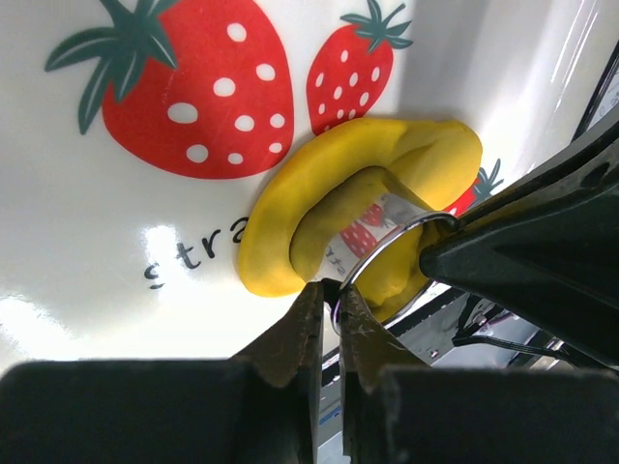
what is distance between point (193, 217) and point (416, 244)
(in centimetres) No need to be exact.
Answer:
8
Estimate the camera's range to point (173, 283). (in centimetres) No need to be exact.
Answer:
14
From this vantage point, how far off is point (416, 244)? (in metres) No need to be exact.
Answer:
0.16
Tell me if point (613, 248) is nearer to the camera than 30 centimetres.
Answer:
yes
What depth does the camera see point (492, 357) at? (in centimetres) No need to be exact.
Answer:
43
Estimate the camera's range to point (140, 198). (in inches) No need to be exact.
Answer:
4
